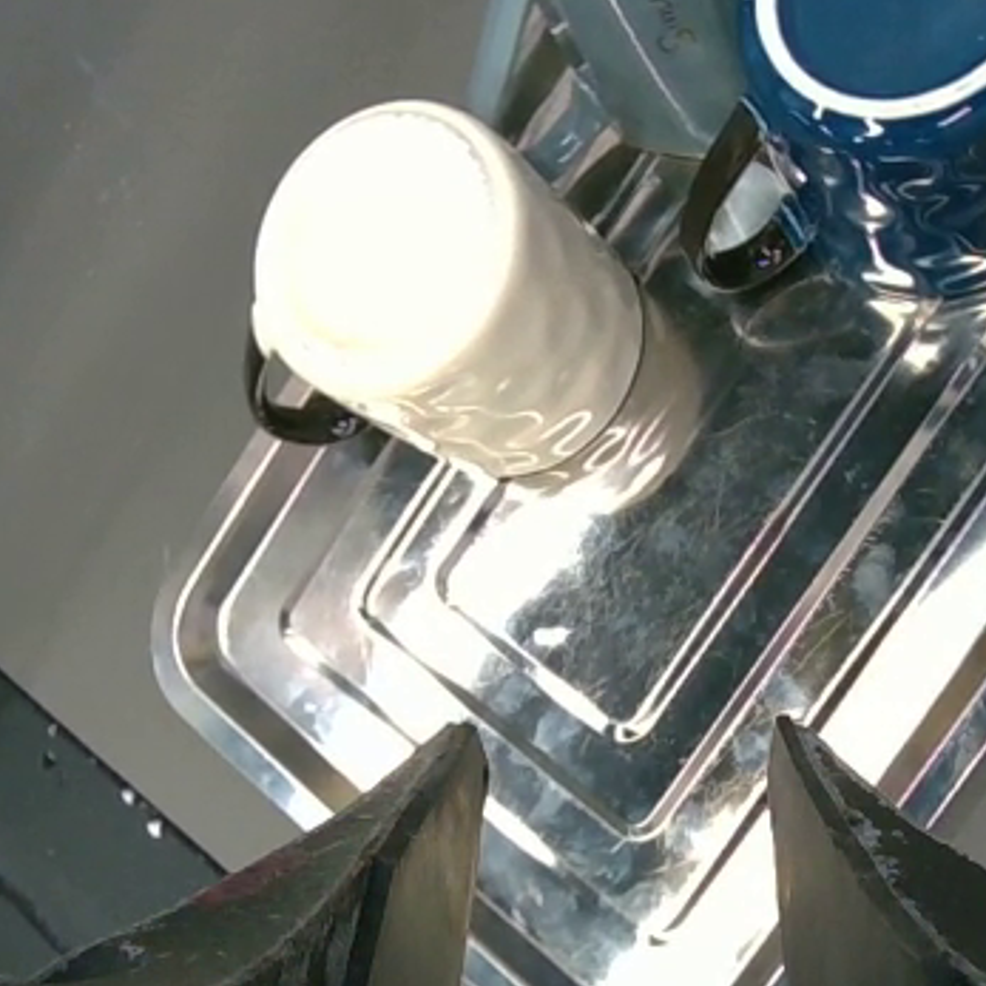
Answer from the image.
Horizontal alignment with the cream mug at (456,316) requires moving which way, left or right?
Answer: Left
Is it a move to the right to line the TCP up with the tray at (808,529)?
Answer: Yes
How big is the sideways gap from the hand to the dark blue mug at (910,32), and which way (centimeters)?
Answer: Right by 6.3cm
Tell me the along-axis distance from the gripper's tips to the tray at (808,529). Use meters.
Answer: About 0.150m
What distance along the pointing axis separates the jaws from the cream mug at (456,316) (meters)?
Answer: About 0.155m
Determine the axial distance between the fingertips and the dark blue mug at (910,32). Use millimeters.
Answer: About 181mm
